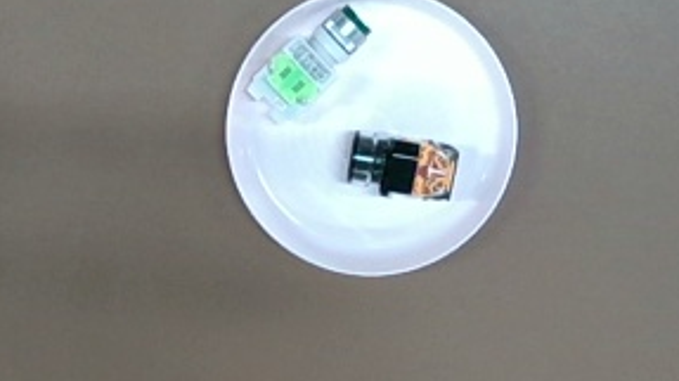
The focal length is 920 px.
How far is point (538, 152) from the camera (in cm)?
59.2
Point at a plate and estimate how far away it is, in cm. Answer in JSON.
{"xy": [424, 79], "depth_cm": 58.7}
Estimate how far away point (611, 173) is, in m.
0.591
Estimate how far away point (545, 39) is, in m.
0.580
